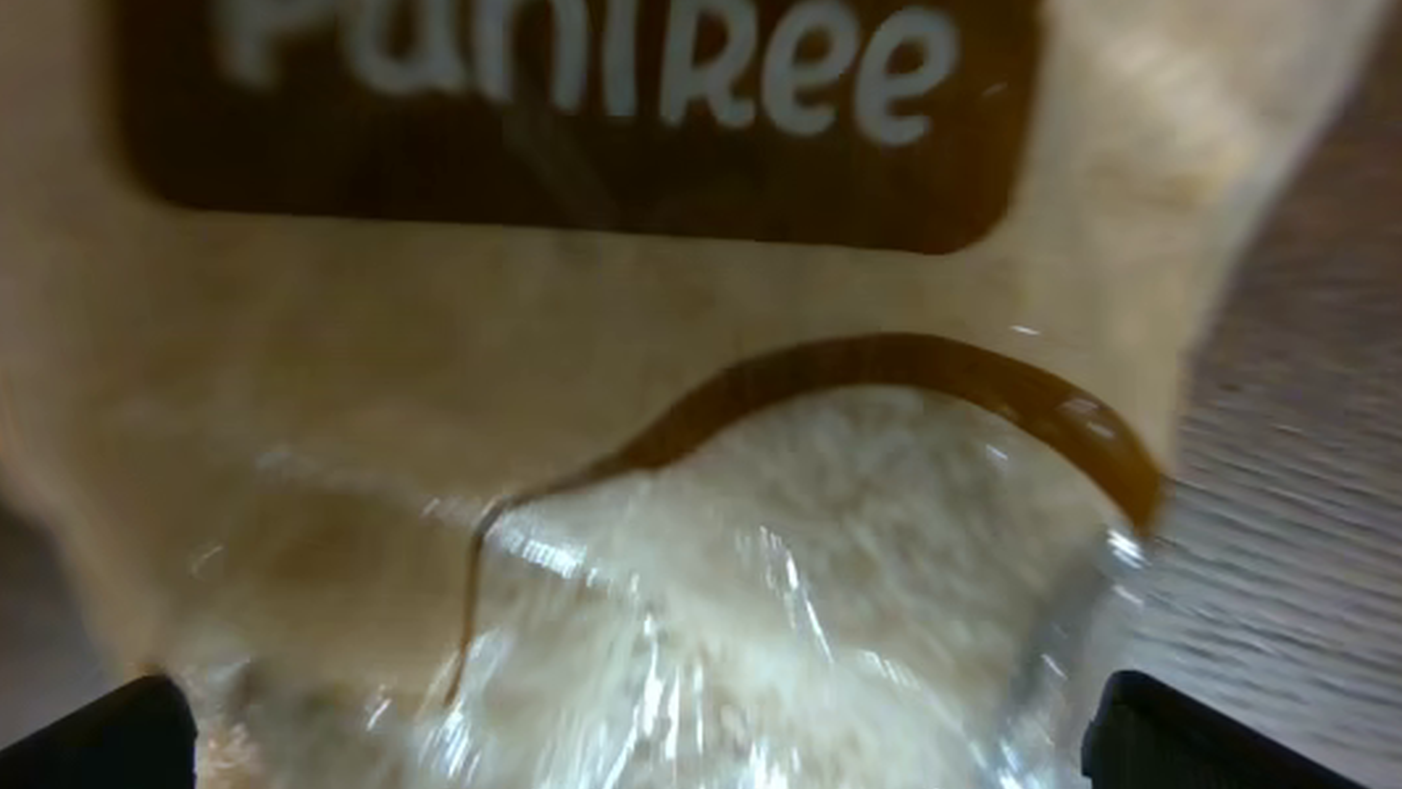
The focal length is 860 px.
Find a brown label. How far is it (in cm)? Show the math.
Location: (743, 93)
Opposite edges: (119, 99), (1029, 99)
Apparent span = 1029 − 119 = 910 px
Physical span ≈ 9.7 cm
Distance = focal length × physical span ÷ apparent span = 860 × 9.7 ÷ 910 = 9.2 cm
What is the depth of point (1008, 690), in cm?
11.3
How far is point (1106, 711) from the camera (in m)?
0.080
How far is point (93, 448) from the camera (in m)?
0.102
